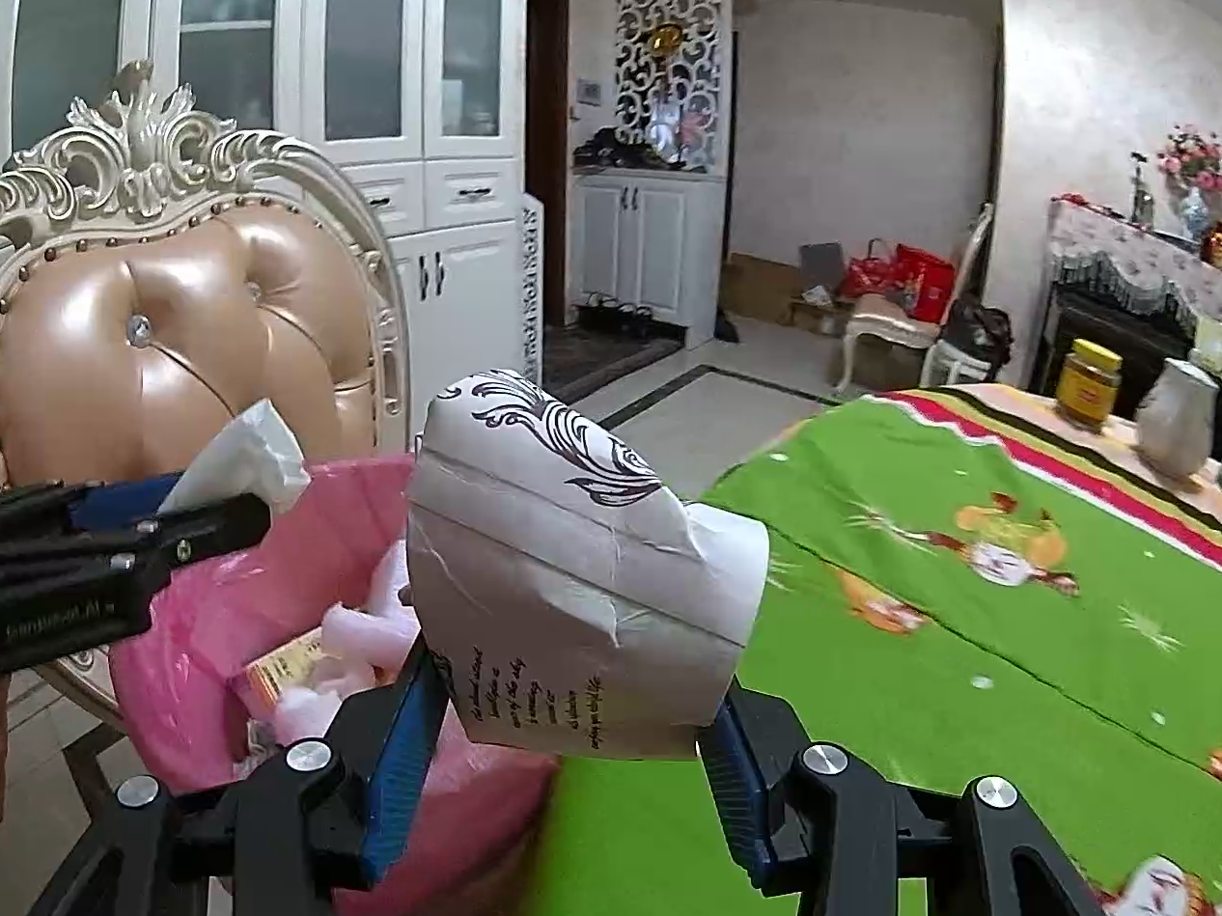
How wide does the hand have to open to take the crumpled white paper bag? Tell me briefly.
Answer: The crumpled white paper bag: about 5.8 centimetres.
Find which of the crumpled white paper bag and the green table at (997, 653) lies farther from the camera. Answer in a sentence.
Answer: That's the green table.
